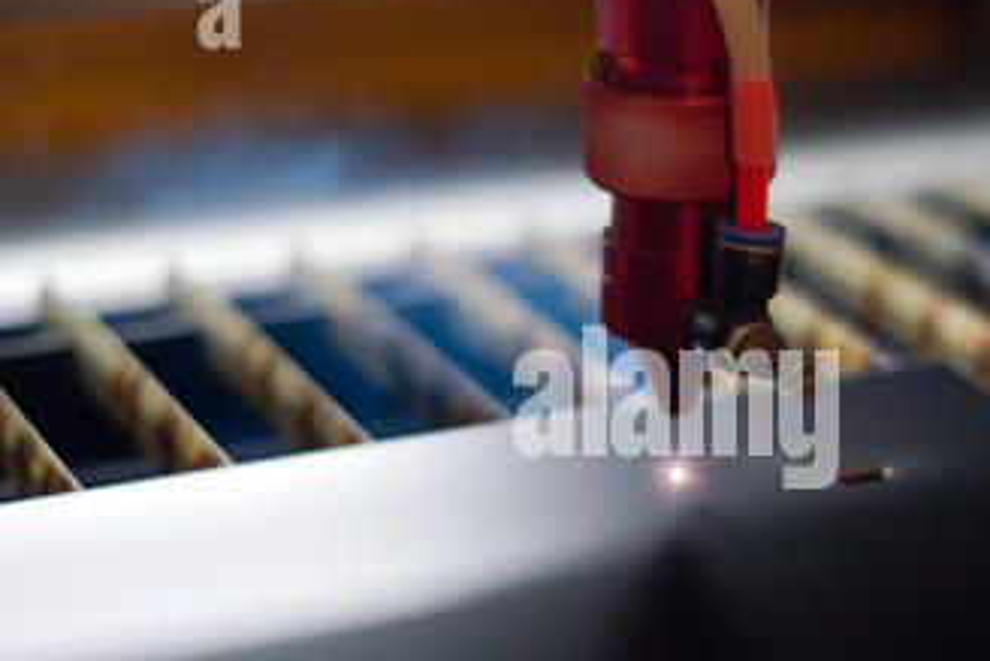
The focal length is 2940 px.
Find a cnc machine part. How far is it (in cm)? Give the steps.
Location: (267, 372)
Opposite edges: (170, 279), (345, 445)
Span in the image = √((345 − 170)² + (445 − 279)²) = 241 px
Actual span ≈ 5.5 cm
Depth = focal length × actual span / span in the image = 2940 × 5.5 / 241 = 67.1 cm
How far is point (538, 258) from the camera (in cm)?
76.0
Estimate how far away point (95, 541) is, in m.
0.539
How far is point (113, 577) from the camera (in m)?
0.529
